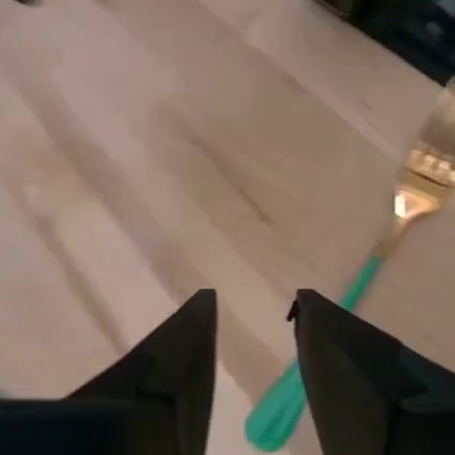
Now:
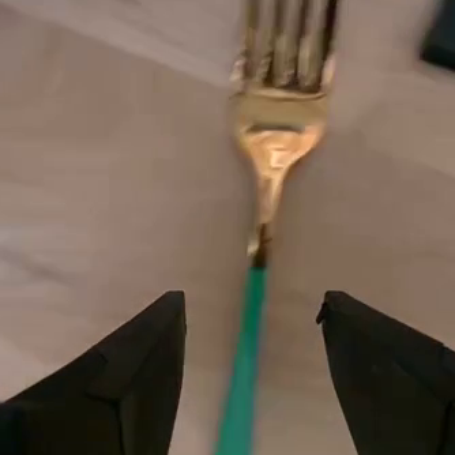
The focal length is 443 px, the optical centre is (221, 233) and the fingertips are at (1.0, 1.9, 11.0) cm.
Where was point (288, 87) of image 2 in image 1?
[433, 174]
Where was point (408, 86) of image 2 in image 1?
out of view
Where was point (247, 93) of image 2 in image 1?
[409, 168]
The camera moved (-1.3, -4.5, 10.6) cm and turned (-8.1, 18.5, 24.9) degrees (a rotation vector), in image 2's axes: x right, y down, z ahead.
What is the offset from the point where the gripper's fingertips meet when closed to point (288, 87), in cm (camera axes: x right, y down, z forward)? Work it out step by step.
Match in image 1: (433, 174)
Lens distortion: small
Corrected for the turn = (433, 174) rotated by (8.1, -18.5, -24.9) degrees = (230, 66)
Disparity in x = 230 - 288 = -58 px
Pixels from centre = 230 - 221 = 9 px
Depth = (focal length * move right - pixels from centre * move ahead) / disparity = (443 * (-1.3) - 9 * 10.6) / (-58) = (-575.9 - 95.4) / (-58) = -671.3 / (-58) = 11.6 cm
Right of the camera = (x - centre x) * depth / focal length = (288 - 221) * 11.6 / 443 = 1.8 cm
Down from the camera = (y - centre y) * depth / focal length = (87 - 233) * 11.6 / 443 = -3.8 cm
Offset = (right, down, depth) - fingertips = (1.8, -3.8, 11.6) - (1.0, 1.9, 11.0) = (0.8, -5.7, 0.6) cm
Would the fingertips close on that exact spot? no
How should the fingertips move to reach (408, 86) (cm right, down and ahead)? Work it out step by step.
Match in image 1: out of view, so can't triangulate
Depth by eye ≈ 12.3 cm
Right of the camera = (x - centre x) * depth / focal length = (408 - 221) * 12.3 / 443 = 5.2 cm
Down from the camera = (y - centre y) * depth / focal length = (86 - 233) * 12.3 / 443 = -4.1 cm
Offset = (right, down, depth) - fingertips = (5.2, -4.1, 12.3) - (1.0, 1.9, 11.0) = (4.2, -6.0, 1.3) cm
Would the fingertips close on that exact spot? no
